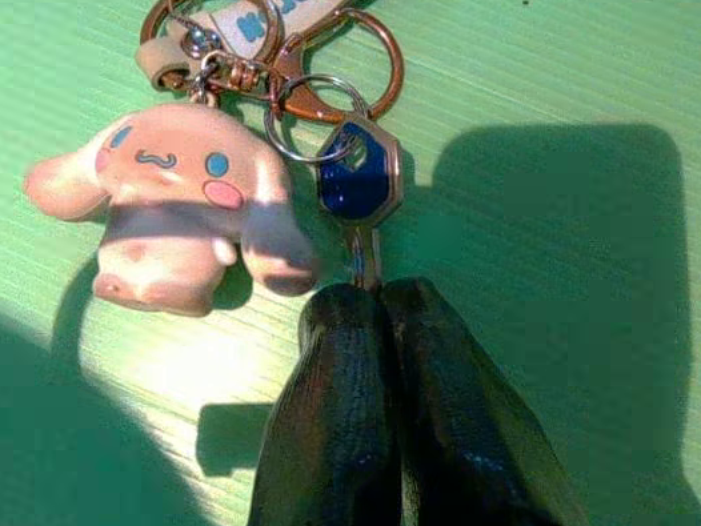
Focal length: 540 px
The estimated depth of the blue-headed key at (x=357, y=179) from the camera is 10 cm.
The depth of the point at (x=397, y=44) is 12 cm.
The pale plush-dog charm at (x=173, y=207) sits 10 cm from the camera.
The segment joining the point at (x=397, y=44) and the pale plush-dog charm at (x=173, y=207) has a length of 6 cm.
